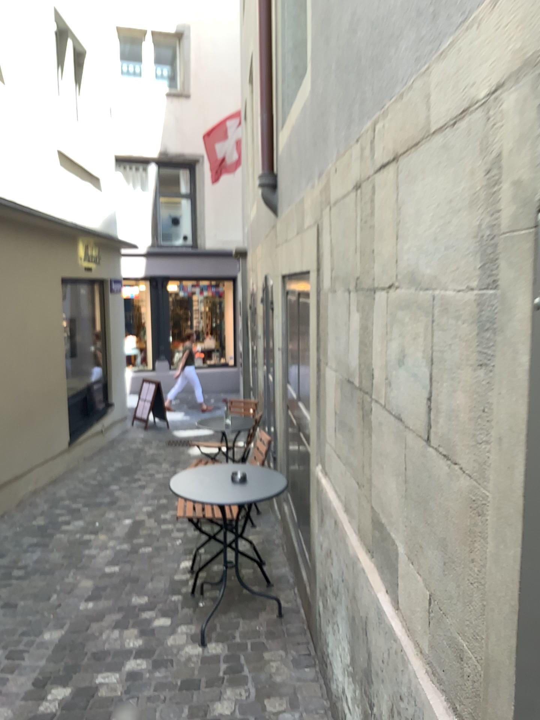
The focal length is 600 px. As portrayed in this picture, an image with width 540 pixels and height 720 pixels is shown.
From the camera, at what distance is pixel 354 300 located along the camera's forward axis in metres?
1.84

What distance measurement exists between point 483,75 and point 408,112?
1.26 feet

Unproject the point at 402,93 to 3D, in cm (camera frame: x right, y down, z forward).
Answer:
(29, -58, 131)

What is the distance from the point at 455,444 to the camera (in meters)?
1.05

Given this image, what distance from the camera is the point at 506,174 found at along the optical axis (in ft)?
2.76

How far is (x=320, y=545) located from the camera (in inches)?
98.6

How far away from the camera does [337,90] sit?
204 cm

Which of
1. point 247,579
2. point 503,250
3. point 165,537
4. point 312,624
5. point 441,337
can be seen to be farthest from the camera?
point 165,537

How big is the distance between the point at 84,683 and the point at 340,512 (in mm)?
1434

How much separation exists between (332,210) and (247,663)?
6.46ft

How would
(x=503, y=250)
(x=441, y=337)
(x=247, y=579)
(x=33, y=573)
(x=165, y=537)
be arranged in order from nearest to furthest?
(x=503, y=250) → (x=441, y=337) → (x=247, y=579) → (x=33, y=573) → (x=165, y=537)

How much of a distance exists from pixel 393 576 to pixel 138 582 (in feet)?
8.51

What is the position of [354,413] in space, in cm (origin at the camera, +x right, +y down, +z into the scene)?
(26, 17, 189)

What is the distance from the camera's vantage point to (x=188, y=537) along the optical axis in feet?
14.6

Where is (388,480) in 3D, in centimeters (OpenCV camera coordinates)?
(29, 31, 151)

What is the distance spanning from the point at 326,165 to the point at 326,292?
47 centimetres

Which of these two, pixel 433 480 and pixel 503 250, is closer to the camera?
pixel 503 250

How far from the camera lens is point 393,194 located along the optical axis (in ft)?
4.58

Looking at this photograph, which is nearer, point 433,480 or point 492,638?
point 492,638

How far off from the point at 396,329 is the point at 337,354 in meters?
0.73

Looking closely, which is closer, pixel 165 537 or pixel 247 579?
pixel 247 579

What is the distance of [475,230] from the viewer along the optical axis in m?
0.95

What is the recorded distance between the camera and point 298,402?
372 centimetres
